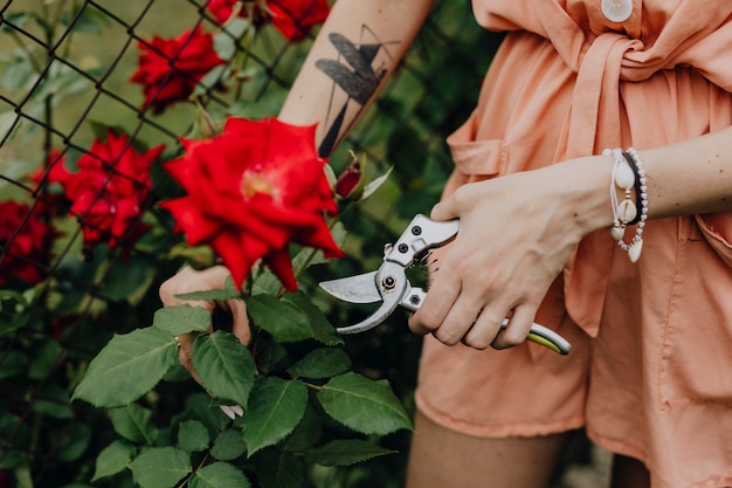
For the red rose at column 255, row 196, the width is 11.8 cm.
Lengthwise, the beaded bracelet at column 627, row 207 comes in at around 7.8 cm.
Taking its longest dimension, the pruning shears measures about 18.7 cm.
